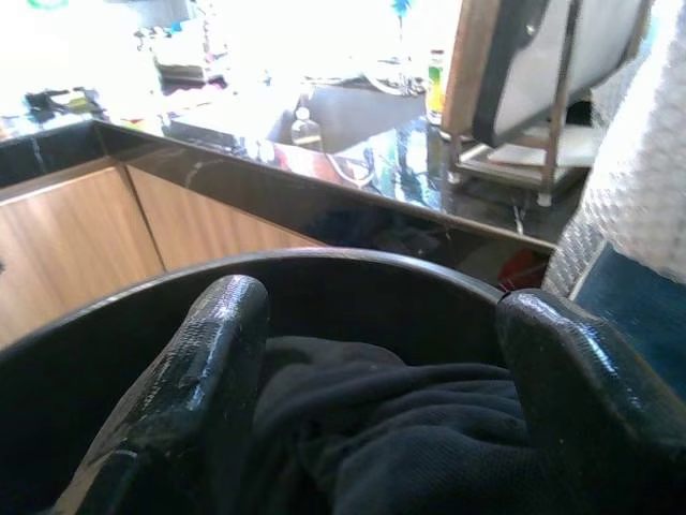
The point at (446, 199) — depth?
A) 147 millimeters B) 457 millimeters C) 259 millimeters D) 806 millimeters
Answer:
B) 457 millimeters
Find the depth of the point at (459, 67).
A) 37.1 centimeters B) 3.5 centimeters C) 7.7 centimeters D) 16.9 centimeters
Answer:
A) 37.1 centimeters
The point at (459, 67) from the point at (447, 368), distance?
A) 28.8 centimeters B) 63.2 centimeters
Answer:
A) 28.8 centimeters
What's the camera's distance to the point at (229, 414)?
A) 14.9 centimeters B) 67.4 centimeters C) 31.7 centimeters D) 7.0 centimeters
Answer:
D) 7.0 centimeters
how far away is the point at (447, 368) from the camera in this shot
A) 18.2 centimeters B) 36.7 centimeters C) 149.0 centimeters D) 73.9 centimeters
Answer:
A) 18.2 centimeters
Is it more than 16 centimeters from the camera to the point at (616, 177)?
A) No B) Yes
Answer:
B) Yes
